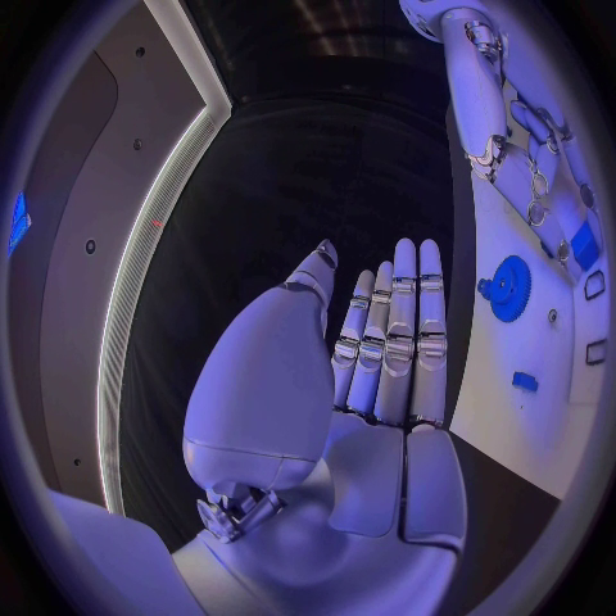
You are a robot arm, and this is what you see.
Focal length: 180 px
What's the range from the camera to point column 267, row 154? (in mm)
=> 786
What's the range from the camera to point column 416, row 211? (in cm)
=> 56.0
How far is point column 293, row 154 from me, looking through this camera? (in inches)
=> 29.2
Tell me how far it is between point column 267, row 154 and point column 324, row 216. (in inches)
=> 19.6
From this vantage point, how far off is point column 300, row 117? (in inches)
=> 32.0
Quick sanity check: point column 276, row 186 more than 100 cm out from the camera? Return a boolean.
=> false
